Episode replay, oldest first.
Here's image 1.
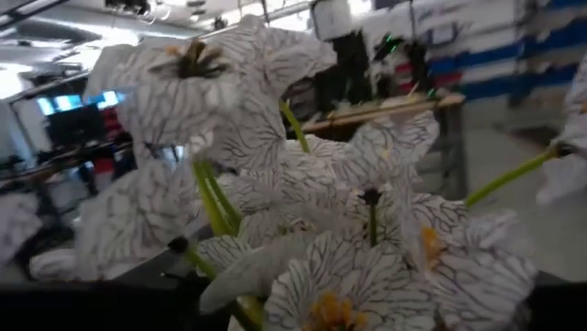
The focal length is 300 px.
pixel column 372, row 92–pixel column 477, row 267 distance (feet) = 9.0
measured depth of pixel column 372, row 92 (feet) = 8.7
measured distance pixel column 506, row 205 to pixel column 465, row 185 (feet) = 1.2
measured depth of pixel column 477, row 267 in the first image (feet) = 0.2
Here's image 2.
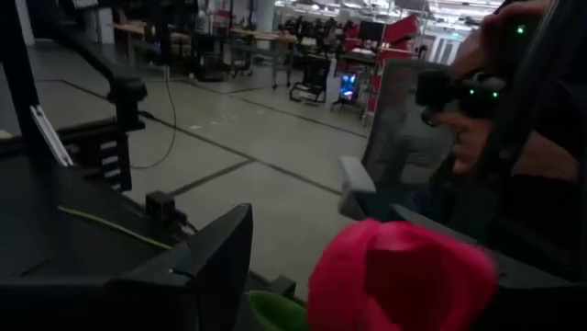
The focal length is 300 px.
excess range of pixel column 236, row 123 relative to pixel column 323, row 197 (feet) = 4.3
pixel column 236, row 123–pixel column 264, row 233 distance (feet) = 7.1
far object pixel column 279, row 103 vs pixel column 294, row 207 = pixel column 279, row 103
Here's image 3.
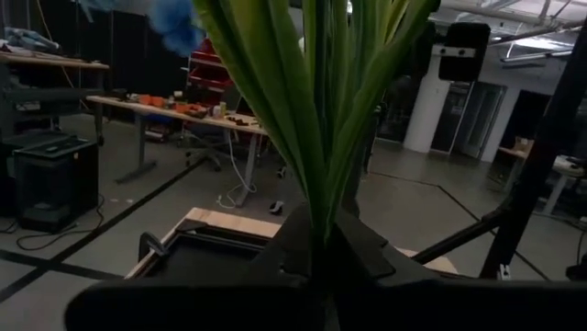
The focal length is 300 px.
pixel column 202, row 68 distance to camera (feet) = 13.8
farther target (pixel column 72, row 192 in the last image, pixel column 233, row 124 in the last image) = pixel column 233, row 124 in the last image
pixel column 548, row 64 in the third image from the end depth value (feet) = 13.3
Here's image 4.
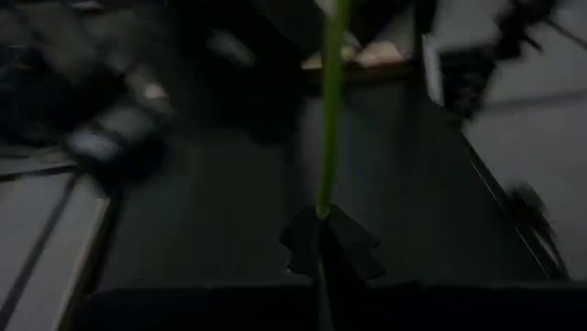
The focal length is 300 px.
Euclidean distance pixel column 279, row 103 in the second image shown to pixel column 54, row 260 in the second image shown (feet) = 14.9
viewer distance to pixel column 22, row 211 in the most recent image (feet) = 6.0
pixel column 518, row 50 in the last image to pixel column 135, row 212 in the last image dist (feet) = 3.3
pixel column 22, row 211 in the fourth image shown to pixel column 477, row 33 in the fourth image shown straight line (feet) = 12.1
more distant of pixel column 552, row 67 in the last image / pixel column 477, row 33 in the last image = pixel column 477, row 33 in the last image
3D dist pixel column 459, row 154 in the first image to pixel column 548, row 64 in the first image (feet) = 9.8
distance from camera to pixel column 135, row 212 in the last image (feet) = 2.0
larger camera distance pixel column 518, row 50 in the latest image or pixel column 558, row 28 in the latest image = pixel column 558, row 28 in the latest image
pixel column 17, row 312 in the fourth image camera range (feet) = 4.6
